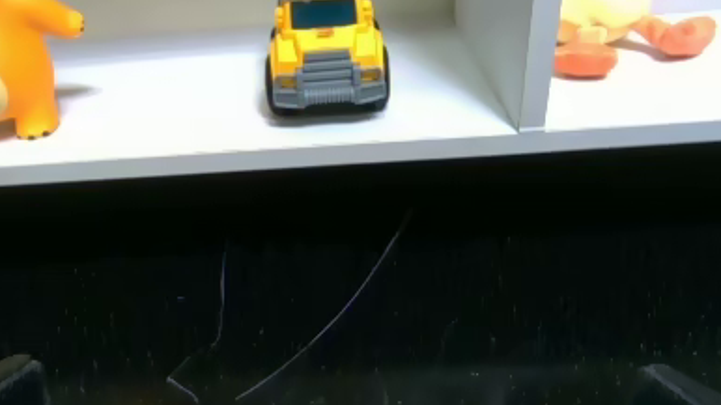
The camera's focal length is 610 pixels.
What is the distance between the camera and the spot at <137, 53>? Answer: 16.7 inches
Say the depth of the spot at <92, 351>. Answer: 12.3 inches
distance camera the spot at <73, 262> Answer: 15.0 inches
